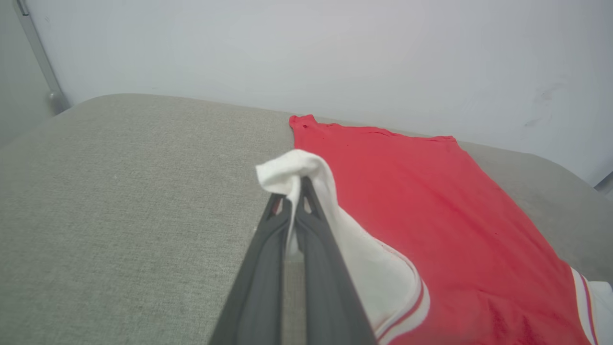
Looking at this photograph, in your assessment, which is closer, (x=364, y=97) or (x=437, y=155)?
(x=437, y=155)

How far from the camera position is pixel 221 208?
25.6 cm

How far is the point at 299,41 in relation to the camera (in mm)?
572

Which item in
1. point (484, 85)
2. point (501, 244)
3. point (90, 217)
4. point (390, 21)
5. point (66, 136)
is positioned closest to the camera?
point (90, 217)

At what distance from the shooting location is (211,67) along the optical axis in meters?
0.607

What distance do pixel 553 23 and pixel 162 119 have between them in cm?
92.3

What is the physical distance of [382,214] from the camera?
289mm

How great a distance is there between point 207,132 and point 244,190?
5.72 inches

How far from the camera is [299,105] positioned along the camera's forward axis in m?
0.670

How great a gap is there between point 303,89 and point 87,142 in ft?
1.559

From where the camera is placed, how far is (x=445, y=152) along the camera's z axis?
0.440 meters

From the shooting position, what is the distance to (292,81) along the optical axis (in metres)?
0.629

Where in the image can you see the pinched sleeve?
(323, 174)

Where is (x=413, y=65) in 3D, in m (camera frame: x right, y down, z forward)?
(0.283, -0.260, 0.609)

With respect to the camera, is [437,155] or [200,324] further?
[437,155]

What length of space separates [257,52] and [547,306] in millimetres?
664

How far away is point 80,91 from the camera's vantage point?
2.104ft

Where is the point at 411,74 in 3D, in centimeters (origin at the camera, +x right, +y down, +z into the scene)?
(28.2, -24.1, 62.2)
